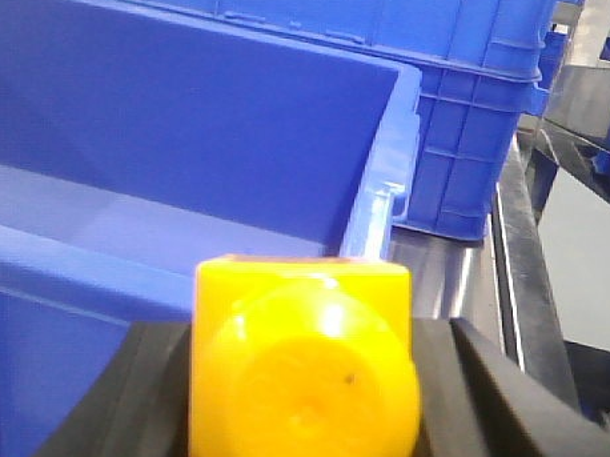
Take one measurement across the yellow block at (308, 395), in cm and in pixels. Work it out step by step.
True size ≈ 2.9 cm
Edge pixels: (189, 395), (420, 395)
Size in pixels = 420 - 189 = 231 px
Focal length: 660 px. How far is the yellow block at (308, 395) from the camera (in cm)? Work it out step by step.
Distance from the camera = focal length × true size / size in pixels = 660 × 2.9 / 231 = 8.3 cm
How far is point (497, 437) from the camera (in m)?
0.085
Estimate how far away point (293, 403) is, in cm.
7.7
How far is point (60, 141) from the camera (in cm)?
59.4
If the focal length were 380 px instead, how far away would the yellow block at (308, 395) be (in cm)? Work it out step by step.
Distance from the camera = focal length × true size / size in pixels = 380 × 2.9 / 231 = 4.8 cm
